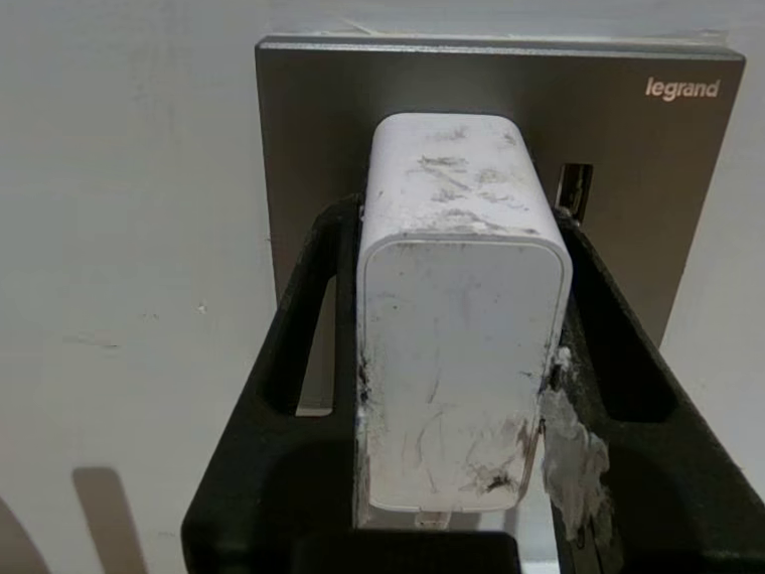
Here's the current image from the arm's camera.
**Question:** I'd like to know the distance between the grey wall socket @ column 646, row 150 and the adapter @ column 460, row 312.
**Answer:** Estimated: 5.9 centimeters.

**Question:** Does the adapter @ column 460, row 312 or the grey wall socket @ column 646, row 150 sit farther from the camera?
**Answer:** It would be the grey wall socket.

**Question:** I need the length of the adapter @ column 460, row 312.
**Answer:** It comes to about 7.2 centimeters.

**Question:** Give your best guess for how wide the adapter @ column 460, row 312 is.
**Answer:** Around 3.0 centimeters across.

